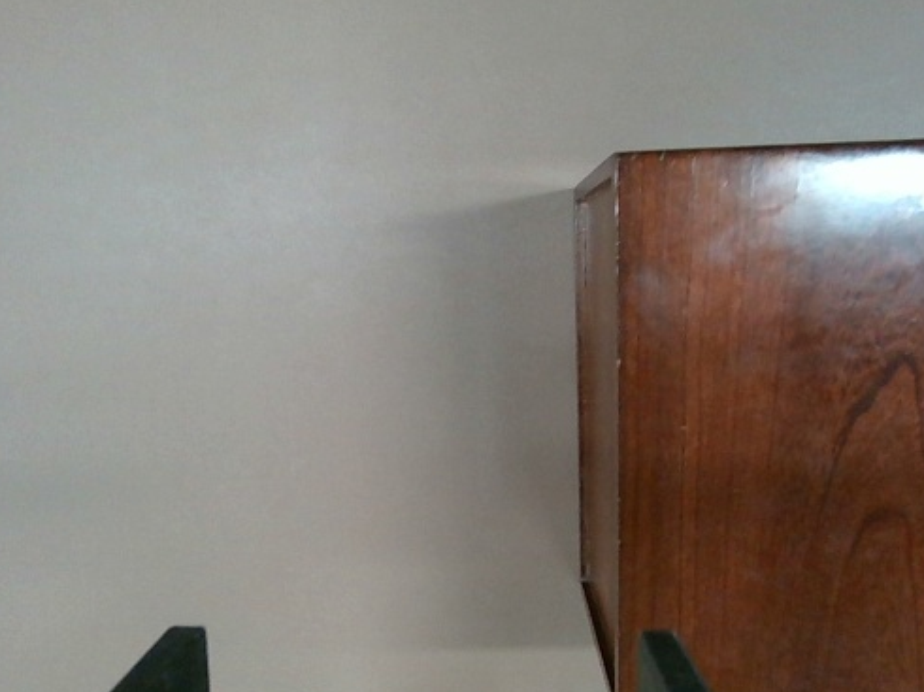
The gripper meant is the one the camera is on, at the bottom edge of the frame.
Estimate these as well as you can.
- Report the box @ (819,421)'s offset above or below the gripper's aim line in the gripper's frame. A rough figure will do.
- 1 in up.
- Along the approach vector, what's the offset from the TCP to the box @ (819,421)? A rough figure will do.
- 10 in.
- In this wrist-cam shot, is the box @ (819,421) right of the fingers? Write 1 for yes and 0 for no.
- 1
